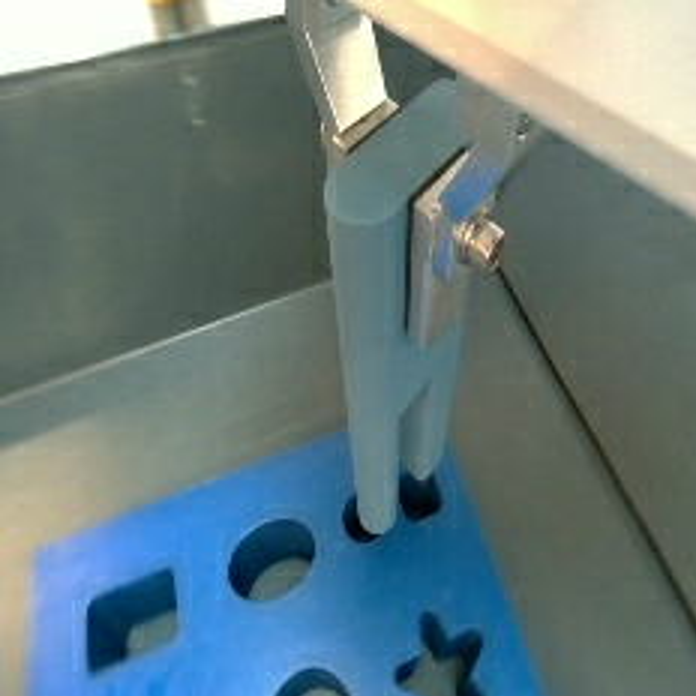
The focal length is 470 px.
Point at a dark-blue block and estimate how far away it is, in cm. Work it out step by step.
Pixel: (361, 613)
Endpoints: (34, 601), (505, 601)
Size in the image = 505 - 34 = 471 px
Real size ≈ 23.6 cm
Depth = focal length · real size / size in the image = 470 · 23.6 / 471 = 23.5 cm
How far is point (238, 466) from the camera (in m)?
0.320
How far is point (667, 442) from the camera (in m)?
0.298
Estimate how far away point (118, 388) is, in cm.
34.5
